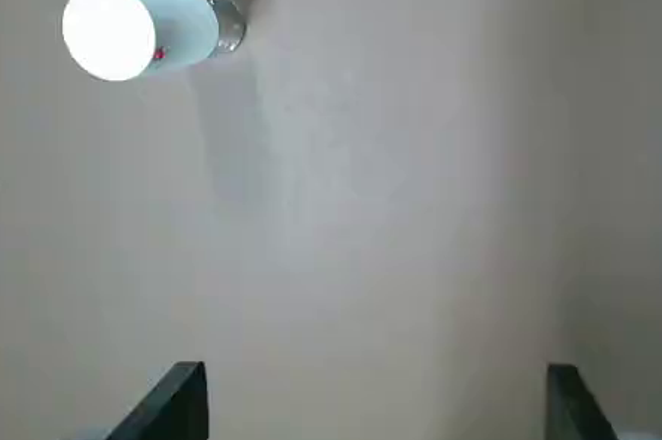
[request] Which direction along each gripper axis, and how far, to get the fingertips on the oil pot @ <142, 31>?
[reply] left by 0.163 m, then up by 0.120 m, then forward by 0.215 m
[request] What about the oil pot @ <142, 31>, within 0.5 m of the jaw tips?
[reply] yes
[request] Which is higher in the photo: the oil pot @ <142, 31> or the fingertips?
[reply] the oil pot @ <142, 31>
